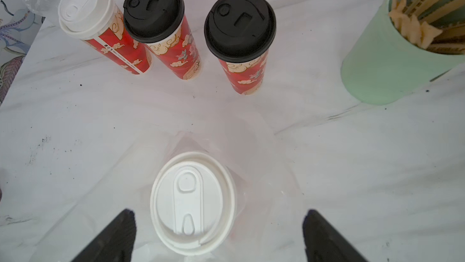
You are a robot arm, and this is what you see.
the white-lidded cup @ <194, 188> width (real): 8.3 cm
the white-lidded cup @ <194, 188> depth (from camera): 20.6 cm
